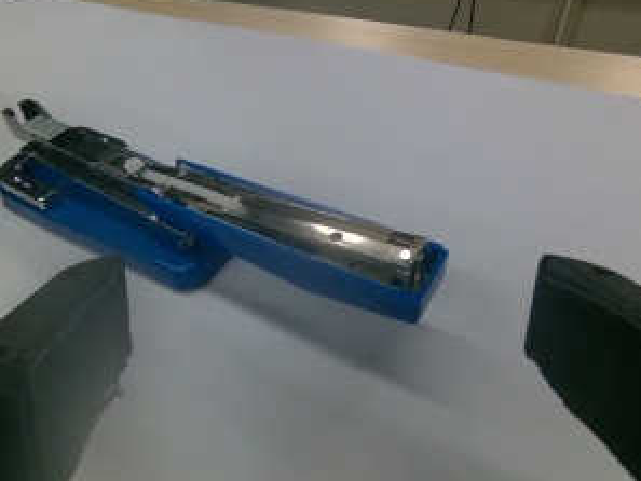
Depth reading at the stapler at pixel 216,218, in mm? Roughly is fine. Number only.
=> 161
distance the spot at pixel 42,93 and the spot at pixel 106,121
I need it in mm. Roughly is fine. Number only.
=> 75
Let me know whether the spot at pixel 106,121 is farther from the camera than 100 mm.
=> Yes.
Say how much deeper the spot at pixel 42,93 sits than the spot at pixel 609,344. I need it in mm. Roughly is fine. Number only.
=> 229
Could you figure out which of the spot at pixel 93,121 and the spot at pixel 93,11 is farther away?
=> spot at pixel 93,11
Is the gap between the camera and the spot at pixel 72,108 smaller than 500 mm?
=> Yes.
